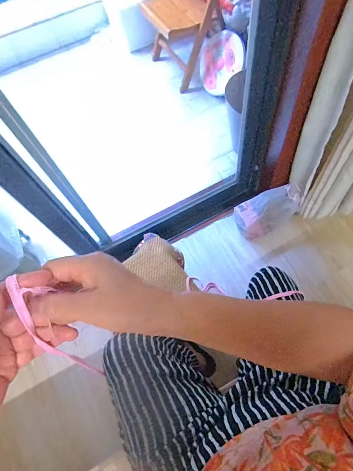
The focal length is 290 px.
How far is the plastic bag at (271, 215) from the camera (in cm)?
107.0
